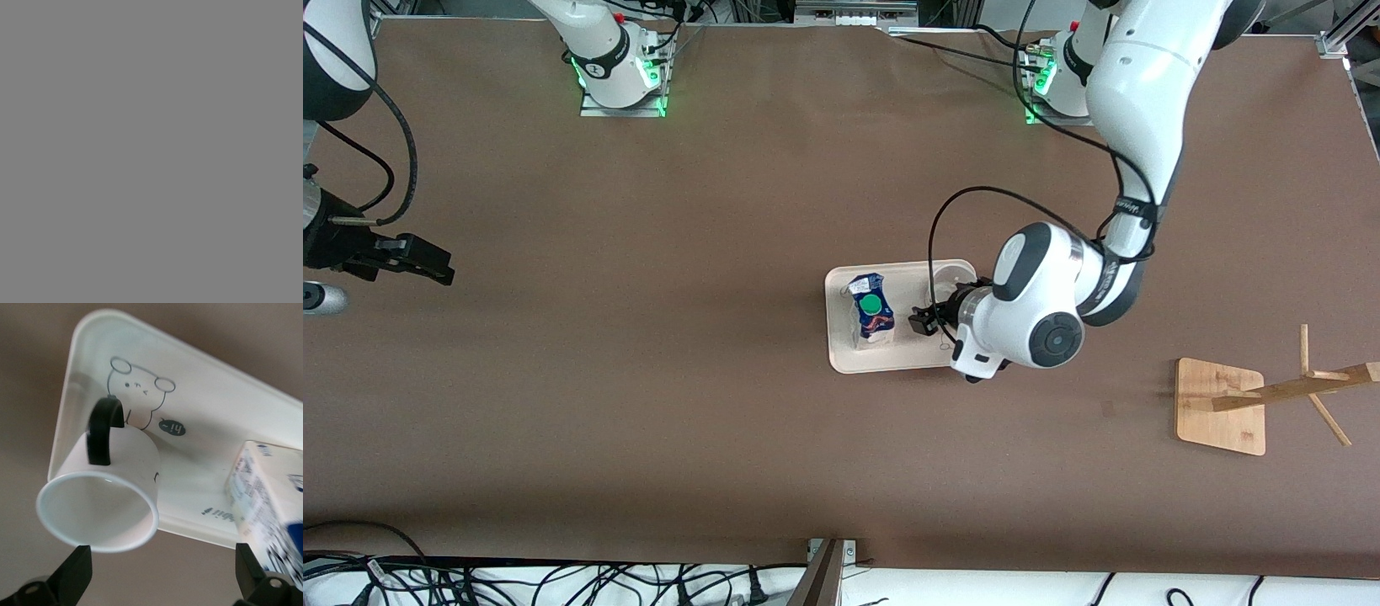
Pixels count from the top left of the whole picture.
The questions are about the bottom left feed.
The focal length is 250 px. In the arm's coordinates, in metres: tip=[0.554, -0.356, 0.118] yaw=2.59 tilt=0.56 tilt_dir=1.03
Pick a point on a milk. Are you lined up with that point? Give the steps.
Milk: pixel (295, 514)
Going straight down, the gripper lands at: (169, 448)
Offset right in the image ≈ 0.096 m
Offset up in the image ≈ 0.004 m
Image right, in the arm's axes = (cos(yaw), sin(yaw)) = (cos(2.59), sin(2.59)) = (-0.852, 0.524)
Image up, in the arm's axes = (-sin(yaw), cos(yaw)) = (-0.524, -0.852)
Move = offset right · image right + offset up · image up = 0.096 · (-0.852, 0.524) + 0.004 · (-0.524, -0.852) = (-0.084, 0.047) m
Target = tip + move = (0.554, -0.356) + (-0.084, 0.047) = (0.470, -0.309) m
Length of the move = √((-0.084)² + 0.047²) = 0.096 m
Lined up (within 0.02 m)? 0.096 ≥ 0.02, so no
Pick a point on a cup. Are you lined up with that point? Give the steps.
Cup: pixel (96, 508)
Going straight down, the gripper lands at: (169, 448)
Offset right in the image ≈ -0.066 m
Offset up in the image ≈ -0.023 m
Image right, in the arm's axes = (cos(yaw), sin(yaw)) = (cos(2.59), sin(2.59)) = (-0.852, 0.524)
Image up, in the arm's axes = (-sin(yaw), cos(yaw)) = (-0.524, -0.852)
Move = offset right · image right + offset up · image up = -0.066 · (-0.852, 0.524) + (-0.023) · (-0.524, -0.852) = (0.068, -0.015) m
Target = tip + move = (0.554, -0.356) + (0.068, -0.015) = (0.622, -0.371) m
Length of the move = √(0.068² + (-0.015)²) = 0.070 m
Lined up (within 0.02 m)? 0.070 ≥ 0.02, so no
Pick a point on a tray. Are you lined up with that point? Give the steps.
Tray: pixel (229, 423)
Going straight down, the gripper lands at: (169, 448)
Offset right in the image ≈ 0.061 m
Offset up in the image ≈ 0.029 m
Image right, in the arm's axes = (cos(yaw), sin(yaw)) = (cos(2.59), sin(2.59)) = (-0.852, 0.524)
Image up, in the arm's axes = (-sin(yaw), cos(yaw)) = (-0.524, -0.852)
Move = offset right · image right + offset up · image up = 0.061 · (-0.852, 0.524) + 0.029 · (-0.524, -0.852) = (-0.067, 0.007) m
Target = tip + move = (0.554, -0.356) + (-0.067, 0.007) = (0.487, -0.349) m
Length of the move = √((-0.067)² + 0.007²) = 0.067 m
Lined up (within 0.02 m)? 0.067 ≥ 0.02, so no
